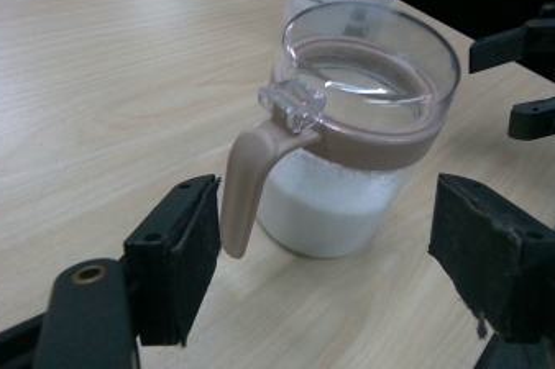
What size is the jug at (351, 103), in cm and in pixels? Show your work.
Physical span ~ 13.5 cm
Edge pixels: (287, 247), (393, 10)
Span in the image = sqrt((393 - 287)**2 + (247 - 10)**2) = 260 px
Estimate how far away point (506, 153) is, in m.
0.312
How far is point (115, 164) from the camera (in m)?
0.217
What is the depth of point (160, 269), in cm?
6.8
